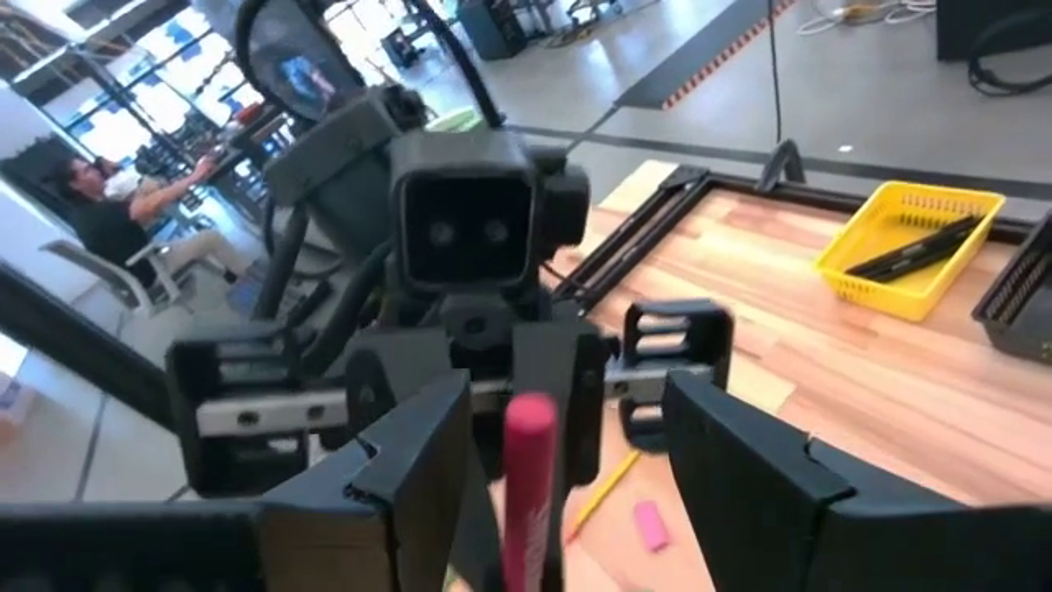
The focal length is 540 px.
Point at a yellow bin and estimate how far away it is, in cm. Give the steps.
Location: (904, 212)
Edges: (859, 303), (951, 187)
Size in the image = sqrt((951 - 859)**2 + (303 - 187)**2) = 148 px
True size ~ 15.6 cm
Depth = focal length * true size / size in the image = 540 * 15.6 / 148 = 56.9 cm
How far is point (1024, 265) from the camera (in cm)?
48.2
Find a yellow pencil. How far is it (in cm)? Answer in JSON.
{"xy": [615, 477], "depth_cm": 58.2}
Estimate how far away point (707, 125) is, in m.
2.66
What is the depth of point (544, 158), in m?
0.18
